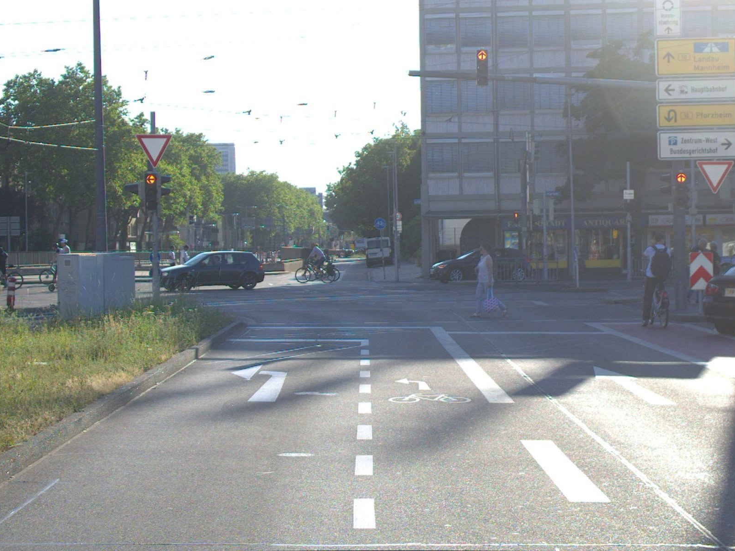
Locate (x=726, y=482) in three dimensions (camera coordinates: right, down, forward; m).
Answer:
(2.33, 1.33, 10.18)

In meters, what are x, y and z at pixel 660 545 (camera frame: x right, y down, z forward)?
(1.52, 1.39, 8.16)

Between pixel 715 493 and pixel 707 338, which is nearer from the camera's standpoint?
pixel 715 493

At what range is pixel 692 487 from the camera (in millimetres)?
10053

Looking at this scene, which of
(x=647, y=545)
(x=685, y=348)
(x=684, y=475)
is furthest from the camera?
(x=685, y=348)

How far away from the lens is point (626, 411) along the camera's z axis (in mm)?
14715

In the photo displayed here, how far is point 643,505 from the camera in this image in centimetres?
925

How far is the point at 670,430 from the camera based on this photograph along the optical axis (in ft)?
44.1

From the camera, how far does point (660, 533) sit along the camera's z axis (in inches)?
336

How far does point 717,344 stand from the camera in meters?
24.9

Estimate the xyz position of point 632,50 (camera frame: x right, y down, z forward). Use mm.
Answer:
(11923, -10086, 70716)

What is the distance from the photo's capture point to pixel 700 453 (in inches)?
468

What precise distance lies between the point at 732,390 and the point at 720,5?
2465 inches

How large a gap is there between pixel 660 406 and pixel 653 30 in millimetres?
64021

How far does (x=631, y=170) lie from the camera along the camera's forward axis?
72.8 metres

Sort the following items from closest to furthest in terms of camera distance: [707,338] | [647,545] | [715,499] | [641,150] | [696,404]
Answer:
[647,545]
[715,499]
[696,404]
[707,338]
[641,150]

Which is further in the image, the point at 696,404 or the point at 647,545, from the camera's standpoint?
the point at 696,404

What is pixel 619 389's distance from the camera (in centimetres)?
1682

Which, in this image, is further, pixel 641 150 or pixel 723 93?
pixel 641 150

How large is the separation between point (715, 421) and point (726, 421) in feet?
0.32

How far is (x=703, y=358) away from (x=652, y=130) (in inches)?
2029

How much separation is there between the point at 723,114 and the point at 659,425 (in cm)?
2337

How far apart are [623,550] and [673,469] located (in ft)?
10.5
